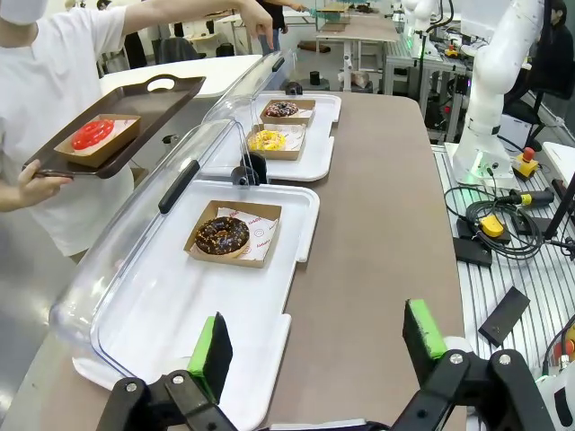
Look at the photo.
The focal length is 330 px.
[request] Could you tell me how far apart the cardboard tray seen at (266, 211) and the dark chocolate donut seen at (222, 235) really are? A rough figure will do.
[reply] roughly 4 inches
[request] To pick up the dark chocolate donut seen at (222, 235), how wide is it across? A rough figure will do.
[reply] roughly 4 inches
